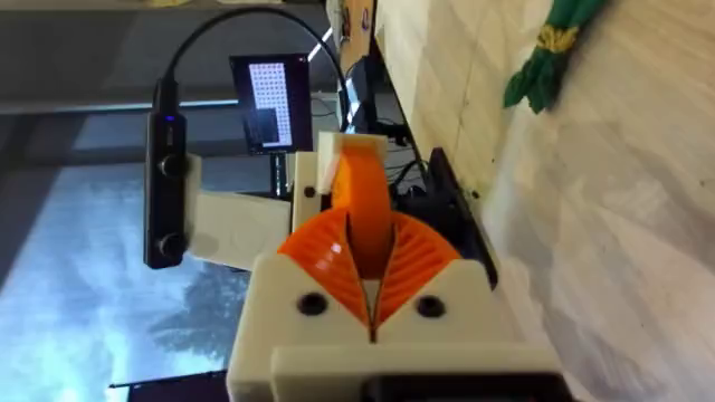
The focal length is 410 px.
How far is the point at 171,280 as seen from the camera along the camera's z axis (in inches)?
93.41

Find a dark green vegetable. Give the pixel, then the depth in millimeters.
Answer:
(554, 47), 265 millimeters

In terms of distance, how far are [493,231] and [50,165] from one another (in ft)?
9.45

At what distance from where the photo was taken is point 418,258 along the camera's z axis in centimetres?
15.8

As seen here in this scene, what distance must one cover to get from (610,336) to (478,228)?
19.0cm

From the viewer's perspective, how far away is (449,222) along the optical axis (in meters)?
0.46

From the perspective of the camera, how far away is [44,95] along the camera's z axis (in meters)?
2.53

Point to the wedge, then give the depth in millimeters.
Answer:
[362,200], 172 millimeters

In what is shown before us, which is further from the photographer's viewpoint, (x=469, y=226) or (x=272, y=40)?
(x=272, y=40)

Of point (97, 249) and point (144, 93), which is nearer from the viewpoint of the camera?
point (97, 249)

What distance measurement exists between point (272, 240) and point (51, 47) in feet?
9.68

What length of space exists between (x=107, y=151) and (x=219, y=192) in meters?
2.66

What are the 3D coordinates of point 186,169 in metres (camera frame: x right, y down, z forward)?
(-0.139, -0.021, 0.322)

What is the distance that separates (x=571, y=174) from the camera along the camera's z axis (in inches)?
11.28

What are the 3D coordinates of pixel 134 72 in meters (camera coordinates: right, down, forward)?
(-1.441, -0.781, 2.584)

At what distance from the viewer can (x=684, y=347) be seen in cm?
21.1

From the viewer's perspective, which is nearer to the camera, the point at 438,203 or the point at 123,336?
the point at 438,203

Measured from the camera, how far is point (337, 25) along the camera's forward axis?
6.947 feet

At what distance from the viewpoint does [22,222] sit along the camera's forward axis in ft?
7.68
